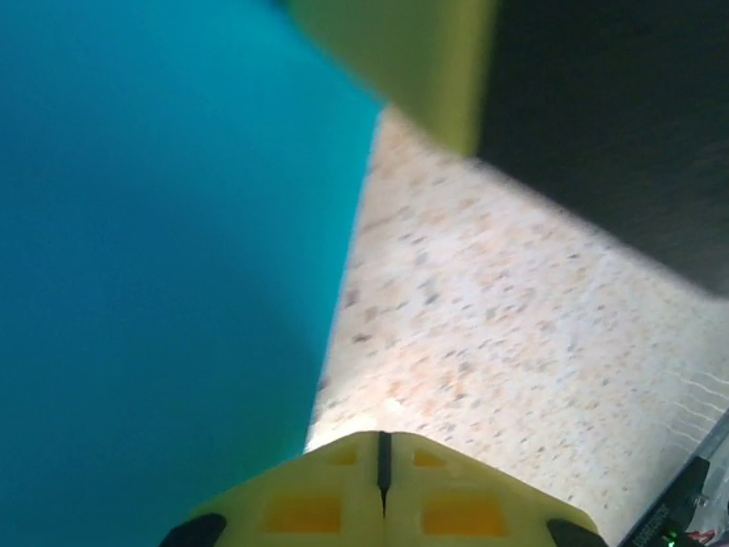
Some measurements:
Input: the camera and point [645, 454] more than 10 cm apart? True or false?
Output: True
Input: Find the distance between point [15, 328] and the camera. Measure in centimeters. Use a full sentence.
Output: Point [15, 328] sits 7 cm from the camera.
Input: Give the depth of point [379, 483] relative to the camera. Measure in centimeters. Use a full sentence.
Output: The estimated depth of point [379, 483] from the camera is 7 cm.
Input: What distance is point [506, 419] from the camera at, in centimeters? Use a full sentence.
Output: Looking through the camera, point [506, 419] is about 16 cm away.
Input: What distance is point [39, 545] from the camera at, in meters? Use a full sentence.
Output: The camera sees point [39, 545] at a depth of 0.08 m.
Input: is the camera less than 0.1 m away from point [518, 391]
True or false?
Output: False
